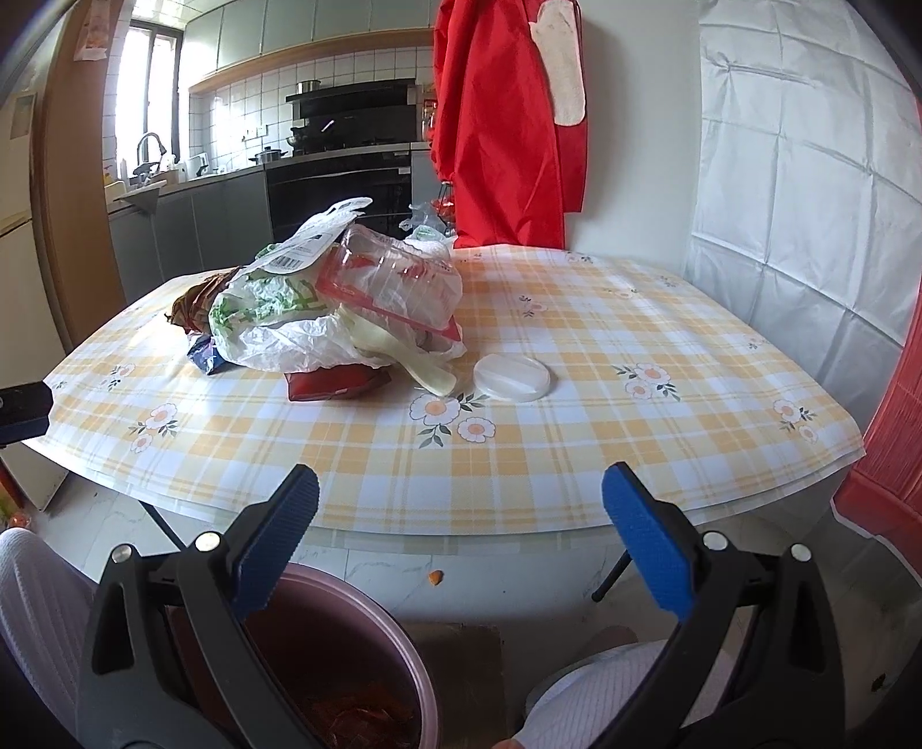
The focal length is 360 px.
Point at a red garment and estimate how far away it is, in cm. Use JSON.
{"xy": [513, 167], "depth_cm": 57.8}
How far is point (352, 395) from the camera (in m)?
0.285
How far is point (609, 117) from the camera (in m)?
0.527
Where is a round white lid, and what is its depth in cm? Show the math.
Position in the image: (517, 378)
Edges: (473, 376), (550, 379)
Span in the image = √((550 − 473)² + (379 − 376)²) = 77 px
Real span ≈ 6.6 cm
Depth = focal length × real span / span in the image = 360 × 6.6 / 77 = 30.9 cm
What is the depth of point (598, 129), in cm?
54.4
